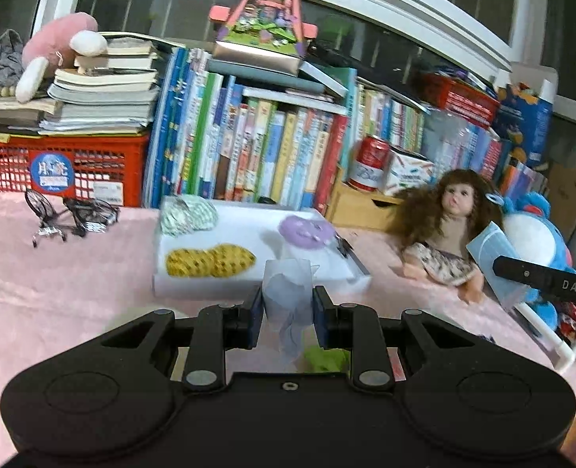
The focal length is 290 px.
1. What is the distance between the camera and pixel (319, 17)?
roughly 60.2 cm
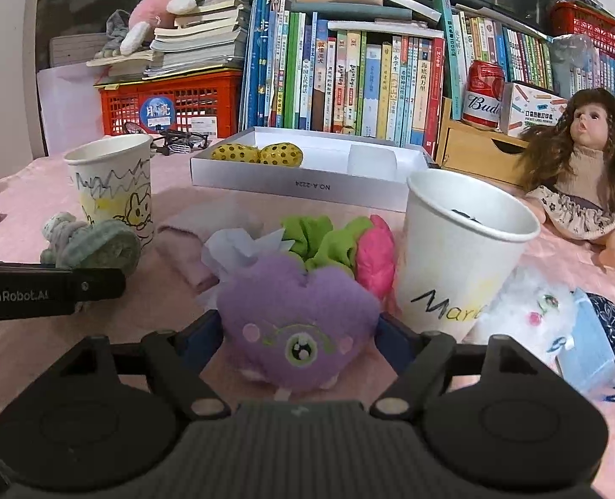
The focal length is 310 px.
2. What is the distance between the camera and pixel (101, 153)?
roughly 22.2 cm
